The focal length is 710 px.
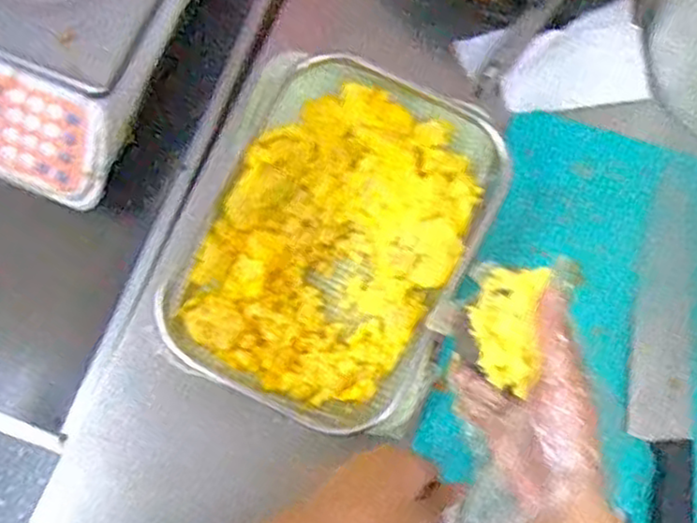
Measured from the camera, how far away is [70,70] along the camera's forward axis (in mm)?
599

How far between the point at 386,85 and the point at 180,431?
1.158 ft

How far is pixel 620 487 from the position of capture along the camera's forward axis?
56.9 centimetres

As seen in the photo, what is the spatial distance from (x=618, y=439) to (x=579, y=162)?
248 millimetres

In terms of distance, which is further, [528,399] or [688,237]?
[688,237]

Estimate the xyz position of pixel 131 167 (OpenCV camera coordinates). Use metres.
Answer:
(-0.200, -0.086, 0.664)

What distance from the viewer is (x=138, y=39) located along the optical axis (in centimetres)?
60.5

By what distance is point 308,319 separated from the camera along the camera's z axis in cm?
59.9

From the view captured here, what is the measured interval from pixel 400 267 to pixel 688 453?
0.28 meters

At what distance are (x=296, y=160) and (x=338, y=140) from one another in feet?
0.14

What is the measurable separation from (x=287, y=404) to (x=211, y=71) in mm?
327

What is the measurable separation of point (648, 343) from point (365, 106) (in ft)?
1.03

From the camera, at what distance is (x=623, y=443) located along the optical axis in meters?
0.57

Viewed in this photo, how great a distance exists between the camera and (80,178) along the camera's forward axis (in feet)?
2.02

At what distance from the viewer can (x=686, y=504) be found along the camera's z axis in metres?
0.55

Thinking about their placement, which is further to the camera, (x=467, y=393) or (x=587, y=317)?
(x=587, y=317)

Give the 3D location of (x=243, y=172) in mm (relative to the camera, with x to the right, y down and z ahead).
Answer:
(-87, -73, 591)

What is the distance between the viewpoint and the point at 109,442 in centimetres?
61.4

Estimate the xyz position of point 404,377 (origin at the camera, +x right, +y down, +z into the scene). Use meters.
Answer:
(0.045, 0.093, 0.560)

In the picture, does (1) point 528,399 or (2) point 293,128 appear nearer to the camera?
(1) point 528,399

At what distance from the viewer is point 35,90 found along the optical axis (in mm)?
613
